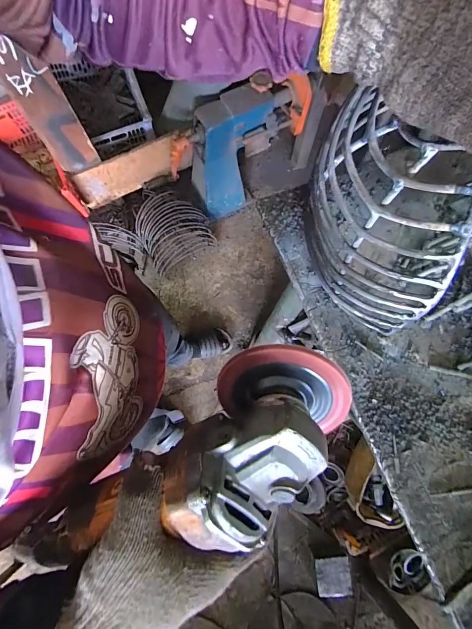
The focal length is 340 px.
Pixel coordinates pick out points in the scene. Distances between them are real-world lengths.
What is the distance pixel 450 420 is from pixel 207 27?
1.316 ft

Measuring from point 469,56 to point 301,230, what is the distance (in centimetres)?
23.0

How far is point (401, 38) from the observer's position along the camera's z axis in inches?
7.09

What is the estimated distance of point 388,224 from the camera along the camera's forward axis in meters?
0.400

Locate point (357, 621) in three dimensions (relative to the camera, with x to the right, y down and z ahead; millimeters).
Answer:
(364, 919, 1014)

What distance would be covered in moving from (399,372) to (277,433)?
220mm

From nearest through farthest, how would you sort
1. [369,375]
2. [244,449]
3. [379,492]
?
[244,449] → [369,375] → [379,492]

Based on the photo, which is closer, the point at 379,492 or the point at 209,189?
the point at 379,492

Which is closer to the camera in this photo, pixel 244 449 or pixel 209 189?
pixel 244 449

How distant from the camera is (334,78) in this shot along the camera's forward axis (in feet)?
3.322

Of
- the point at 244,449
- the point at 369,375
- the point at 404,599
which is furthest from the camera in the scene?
the point at 404,599

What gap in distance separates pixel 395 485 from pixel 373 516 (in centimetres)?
76.6

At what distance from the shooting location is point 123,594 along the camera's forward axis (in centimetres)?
19.9

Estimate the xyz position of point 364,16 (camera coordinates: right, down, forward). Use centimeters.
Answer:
(6.8, -15.7, 17.9)

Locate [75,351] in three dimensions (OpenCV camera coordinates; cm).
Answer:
(-11.1, 2.6, 23.4)

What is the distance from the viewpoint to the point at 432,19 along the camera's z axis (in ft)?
0.558

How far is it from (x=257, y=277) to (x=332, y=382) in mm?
1113

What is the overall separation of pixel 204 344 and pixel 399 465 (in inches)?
36.92

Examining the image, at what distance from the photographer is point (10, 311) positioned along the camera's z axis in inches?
6.41

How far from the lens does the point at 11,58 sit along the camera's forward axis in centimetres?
79.1

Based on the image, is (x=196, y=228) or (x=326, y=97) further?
(x=196, y=228)

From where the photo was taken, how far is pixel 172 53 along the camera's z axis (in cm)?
23.2

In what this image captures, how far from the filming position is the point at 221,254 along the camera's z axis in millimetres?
1362
